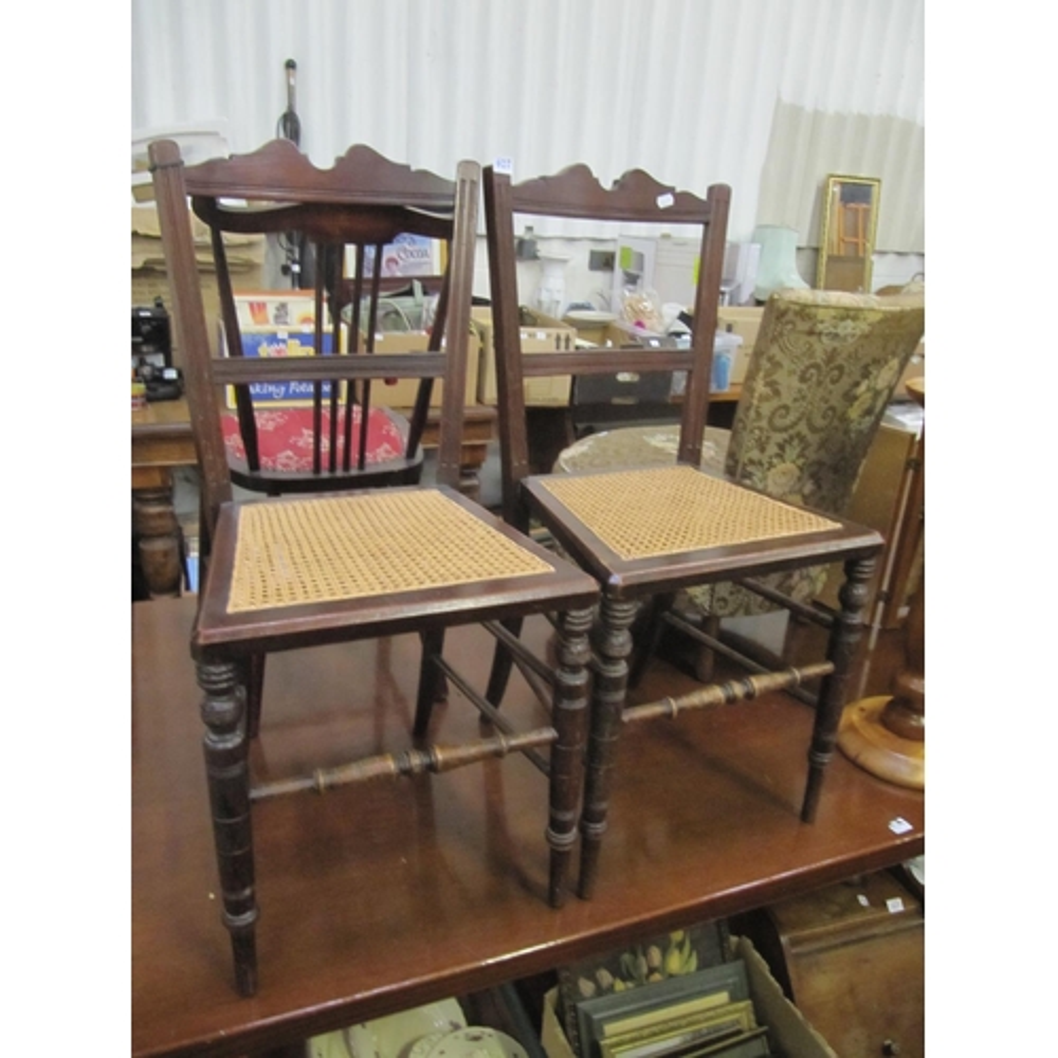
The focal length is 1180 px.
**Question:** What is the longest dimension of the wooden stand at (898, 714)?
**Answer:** 2.1 feet

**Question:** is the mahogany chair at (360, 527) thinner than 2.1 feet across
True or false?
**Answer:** true

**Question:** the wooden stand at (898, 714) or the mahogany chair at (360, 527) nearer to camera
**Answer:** the mahogany chair

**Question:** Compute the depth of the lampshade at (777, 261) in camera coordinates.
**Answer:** 10.9 feet

